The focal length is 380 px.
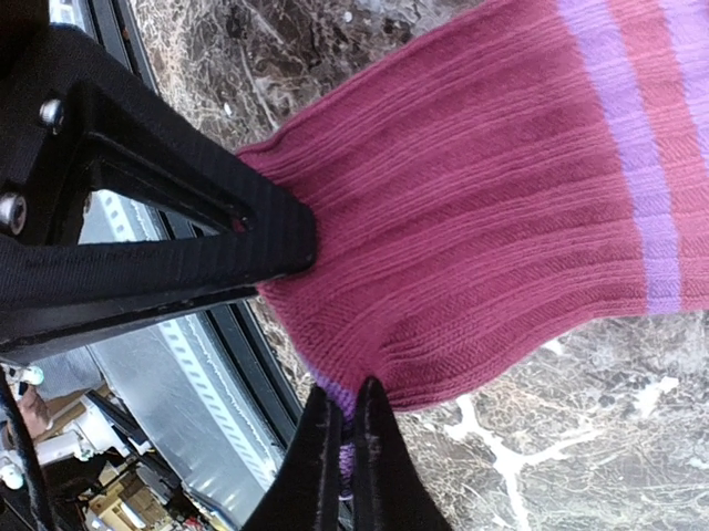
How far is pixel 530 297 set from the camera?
91 millimetres

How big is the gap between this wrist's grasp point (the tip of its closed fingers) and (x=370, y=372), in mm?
13

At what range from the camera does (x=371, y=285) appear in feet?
0.323

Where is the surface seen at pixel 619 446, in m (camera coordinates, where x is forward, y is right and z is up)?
(0.103, 0.102, -0.066)

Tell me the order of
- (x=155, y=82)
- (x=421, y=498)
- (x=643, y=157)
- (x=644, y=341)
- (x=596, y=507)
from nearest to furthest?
1. (x=421, y=498)
2. (x=643, y=157)
3. (x=644, y=341)
4. (x=596, y=507)
5. (x=155, y=82)

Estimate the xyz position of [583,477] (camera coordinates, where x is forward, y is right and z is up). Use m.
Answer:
(0.118, 0.098, -0.086)

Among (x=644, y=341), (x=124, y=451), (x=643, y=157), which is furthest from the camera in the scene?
(x=124, y=451)

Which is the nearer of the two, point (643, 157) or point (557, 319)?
point (643, 157)

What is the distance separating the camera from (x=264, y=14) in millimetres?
109

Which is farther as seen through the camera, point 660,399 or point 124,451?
point 124,451

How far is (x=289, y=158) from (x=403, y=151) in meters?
0.034

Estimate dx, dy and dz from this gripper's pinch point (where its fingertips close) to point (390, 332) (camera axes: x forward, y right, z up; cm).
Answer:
(1.8, 1.1, 1.3)

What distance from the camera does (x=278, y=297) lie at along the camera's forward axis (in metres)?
0.090

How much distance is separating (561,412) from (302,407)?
100mm

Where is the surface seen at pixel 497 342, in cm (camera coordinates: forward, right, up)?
(9.5, 4.2, -2.0)

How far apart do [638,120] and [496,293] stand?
0.186 ft

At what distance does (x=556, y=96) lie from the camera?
72 mm

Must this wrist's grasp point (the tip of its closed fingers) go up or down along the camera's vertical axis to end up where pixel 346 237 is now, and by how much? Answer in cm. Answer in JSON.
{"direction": "up", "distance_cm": 3.8}

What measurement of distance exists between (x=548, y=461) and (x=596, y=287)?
8.7cm

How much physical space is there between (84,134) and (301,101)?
71 millimetres

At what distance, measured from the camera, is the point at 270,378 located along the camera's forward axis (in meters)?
0.209

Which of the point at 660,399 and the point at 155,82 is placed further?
the point at 155,82

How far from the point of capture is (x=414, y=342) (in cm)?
9.8

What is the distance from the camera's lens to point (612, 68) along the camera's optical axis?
2.46 inches

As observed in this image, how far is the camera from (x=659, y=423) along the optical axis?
9.1 cm

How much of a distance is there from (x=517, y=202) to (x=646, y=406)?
85 millimetres

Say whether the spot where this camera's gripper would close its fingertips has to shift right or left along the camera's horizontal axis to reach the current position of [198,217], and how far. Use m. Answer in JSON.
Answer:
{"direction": "left", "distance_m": 0.037}
